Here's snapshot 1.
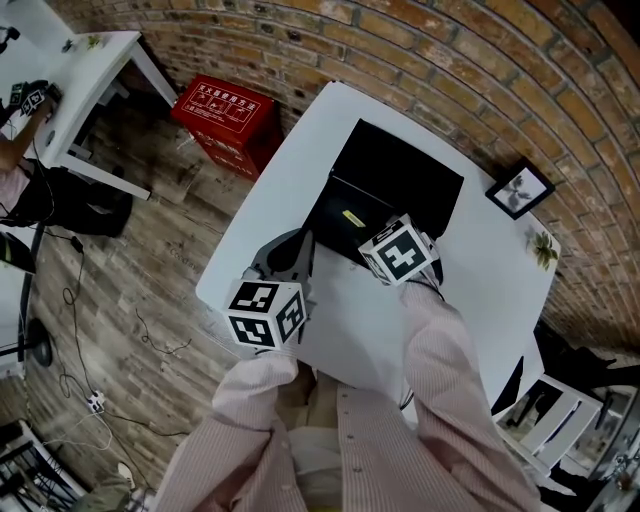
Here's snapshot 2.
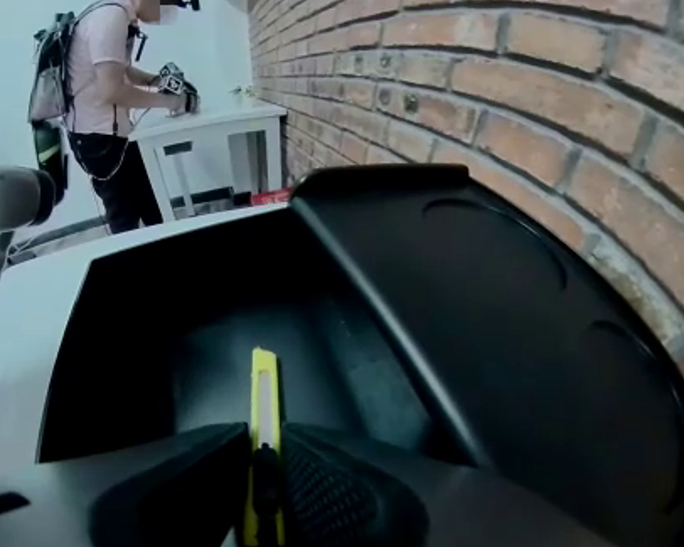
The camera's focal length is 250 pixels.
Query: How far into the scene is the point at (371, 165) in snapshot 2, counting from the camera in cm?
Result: 15.0 centimetres
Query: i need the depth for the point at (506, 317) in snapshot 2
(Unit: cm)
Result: 9.3 centimetres
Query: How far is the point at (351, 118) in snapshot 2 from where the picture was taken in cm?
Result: 54.1 centimetres
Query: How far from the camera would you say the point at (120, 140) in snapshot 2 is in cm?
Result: 64.4 centimetres
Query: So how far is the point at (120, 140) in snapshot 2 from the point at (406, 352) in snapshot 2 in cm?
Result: 110.5 centimetres
